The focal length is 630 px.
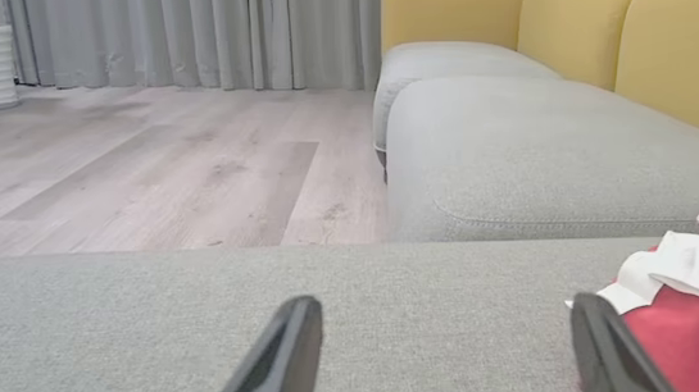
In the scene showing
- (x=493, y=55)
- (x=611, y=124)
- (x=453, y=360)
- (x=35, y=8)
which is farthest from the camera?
(x=35, y=8)

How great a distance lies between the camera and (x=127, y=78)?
3892 mm

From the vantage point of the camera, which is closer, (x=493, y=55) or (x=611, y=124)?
(x=611, y=124)

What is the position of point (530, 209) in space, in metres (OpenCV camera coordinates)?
(0.199, 0.014, 0.673)

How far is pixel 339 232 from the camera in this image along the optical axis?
5.149 ft

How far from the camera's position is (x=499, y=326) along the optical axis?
338mm

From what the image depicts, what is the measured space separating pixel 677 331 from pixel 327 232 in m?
1.321

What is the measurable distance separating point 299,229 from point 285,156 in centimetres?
74.8

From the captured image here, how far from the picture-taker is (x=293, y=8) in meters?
3.722

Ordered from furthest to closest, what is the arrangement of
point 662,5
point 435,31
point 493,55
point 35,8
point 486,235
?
point 35,8
point 435,31
point 493,55
point 662,5
point 486,235

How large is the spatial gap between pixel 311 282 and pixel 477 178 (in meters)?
0.391

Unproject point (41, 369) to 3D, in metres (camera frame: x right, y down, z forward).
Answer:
(-0.154, 0.088, 0.330)

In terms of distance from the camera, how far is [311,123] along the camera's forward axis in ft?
9.285

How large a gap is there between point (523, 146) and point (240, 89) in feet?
10.353

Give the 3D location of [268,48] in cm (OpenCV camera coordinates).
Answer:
(-44.6, -84.1, 379.5)

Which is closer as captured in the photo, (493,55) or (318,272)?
(318,272)

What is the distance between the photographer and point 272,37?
3.773m

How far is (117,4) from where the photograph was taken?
377.4cm

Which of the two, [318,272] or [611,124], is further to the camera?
[611,124]

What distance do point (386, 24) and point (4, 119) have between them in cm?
171.2

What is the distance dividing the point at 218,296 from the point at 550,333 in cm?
20.4

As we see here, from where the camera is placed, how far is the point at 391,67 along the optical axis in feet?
6.998

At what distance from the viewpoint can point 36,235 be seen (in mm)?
1596
